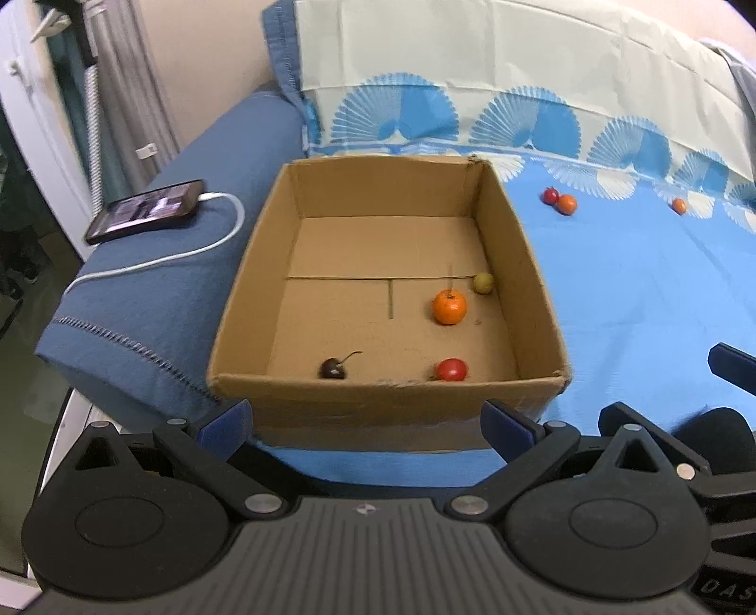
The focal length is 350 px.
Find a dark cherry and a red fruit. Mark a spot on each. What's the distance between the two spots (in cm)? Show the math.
Dark cherry: at (333, 368), depth ~ 34.3 cm
Red fruit: at (451, 369), depth ~ 32.8 cm
Gap in the image plane ~ 11.4 cm
Depth gap = 34.3 - 32.8 = 1.5 cm
Distance = sqrt(gap in the image plane**2 + depth gap**2) = sqrt(11.4**2 + 1.5**2) = 11.5 cm
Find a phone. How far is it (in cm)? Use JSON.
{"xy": [144, 210], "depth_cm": 33.5}
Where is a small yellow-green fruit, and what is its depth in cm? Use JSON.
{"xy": [484, 283], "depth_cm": 41.0}
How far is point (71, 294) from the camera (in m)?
0.270
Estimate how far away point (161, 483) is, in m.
0.058
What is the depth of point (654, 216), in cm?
54.3
